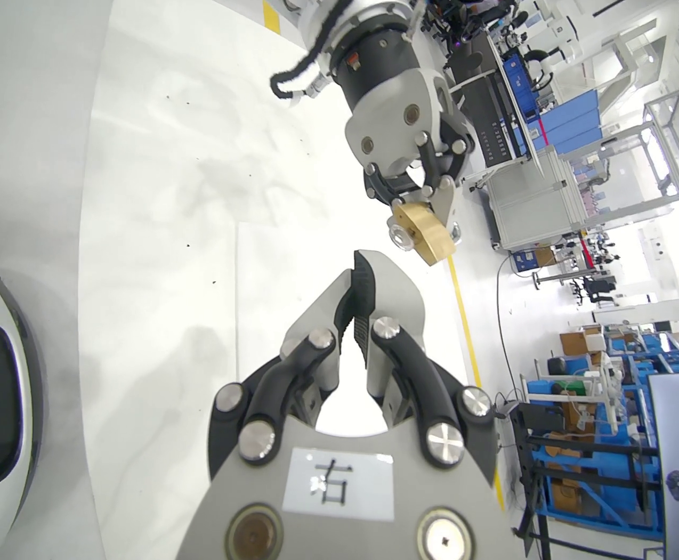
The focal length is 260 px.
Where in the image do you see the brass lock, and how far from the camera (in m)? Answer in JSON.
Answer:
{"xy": [425, 234], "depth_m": 0.174}

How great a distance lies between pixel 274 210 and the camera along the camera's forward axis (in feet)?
1.087

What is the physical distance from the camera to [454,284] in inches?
83.04

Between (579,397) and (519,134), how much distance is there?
2.579m

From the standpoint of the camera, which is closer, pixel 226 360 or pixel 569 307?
pixel 226 360

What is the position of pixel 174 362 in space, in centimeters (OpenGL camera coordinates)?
(-15.6, -7.8, -23.8)

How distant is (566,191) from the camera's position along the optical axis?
232.8cm

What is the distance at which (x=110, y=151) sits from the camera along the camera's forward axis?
231 mm

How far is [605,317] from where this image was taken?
5.304m

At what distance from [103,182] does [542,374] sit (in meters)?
4.263

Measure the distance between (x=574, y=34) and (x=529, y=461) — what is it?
440.7cm

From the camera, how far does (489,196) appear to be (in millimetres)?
2864

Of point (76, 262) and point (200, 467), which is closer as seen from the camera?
point (76, 262)

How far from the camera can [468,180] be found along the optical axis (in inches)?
105.23

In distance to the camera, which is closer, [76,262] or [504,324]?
[76,262]

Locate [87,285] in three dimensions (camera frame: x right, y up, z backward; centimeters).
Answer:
(-22.0, -0.6, -20.8)

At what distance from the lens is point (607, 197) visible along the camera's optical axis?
2251 millimetres

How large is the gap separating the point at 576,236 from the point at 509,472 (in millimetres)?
2420
